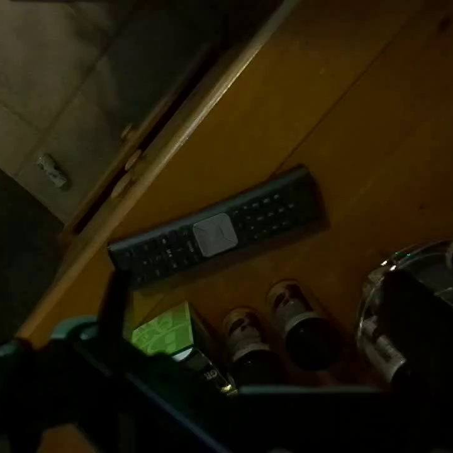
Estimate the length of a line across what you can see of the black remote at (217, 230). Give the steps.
Real size ≈ 4.3 cm
Edges: (208, 207), (226, 252)
Apparent size = √((226 - 208)² + (252 - 207)²) = 48 px
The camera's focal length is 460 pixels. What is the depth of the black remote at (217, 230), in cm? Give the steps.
Depth = focal length × real size / apparent size = 460 × 4.3 / 48 = 41.2 cm
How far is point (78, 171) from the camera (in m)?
1.31
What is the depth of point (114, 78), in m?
1.24
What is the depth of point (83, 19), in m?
1.18
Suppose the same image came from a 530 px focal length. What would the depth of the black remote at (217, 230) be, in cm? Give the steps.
Depth = focal length × real size / apparent size = 530 × 4.3 / 48 = 47.5 cm
